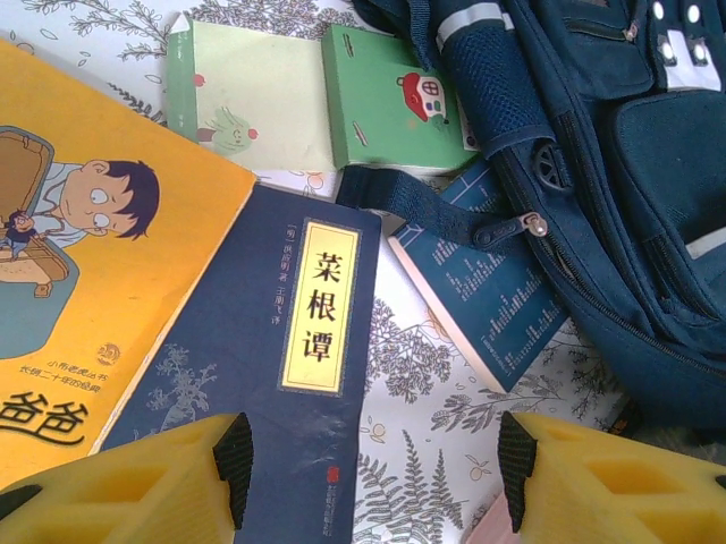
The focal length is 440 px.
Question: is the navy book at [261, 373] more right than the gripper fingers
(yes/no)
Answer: No.

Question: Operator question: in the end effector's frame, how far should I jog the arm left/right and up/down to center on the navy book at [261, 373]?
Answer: 2.2 in to the left / 2.9 in down.

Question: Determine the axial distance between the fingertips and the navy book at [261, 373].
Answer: Roughly 4.4 in.

